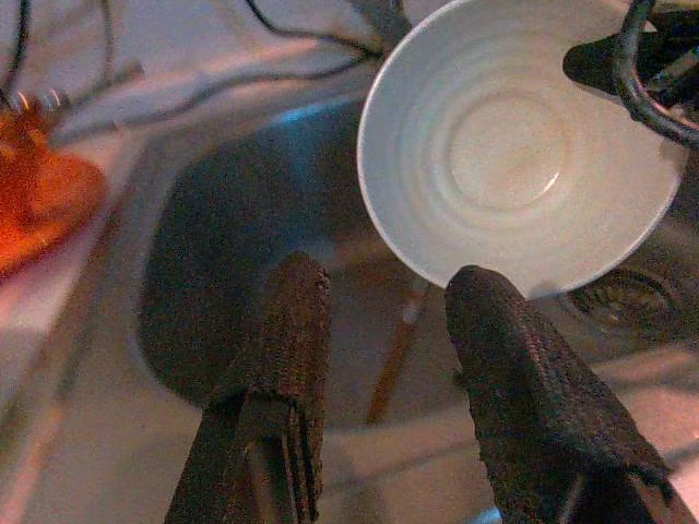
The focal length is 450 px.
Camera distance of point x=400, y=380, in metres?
0.357 m.
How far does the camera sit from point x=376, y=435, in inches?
5.5 in.
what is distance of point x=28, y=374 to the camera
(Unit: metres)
0.193 m.
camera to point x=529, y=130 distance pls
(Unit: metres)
0.236 m.
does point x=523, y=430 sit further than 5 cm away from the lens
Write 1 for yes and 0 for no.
1
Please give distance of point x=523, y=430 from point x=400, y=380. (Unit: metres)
0.299 m.
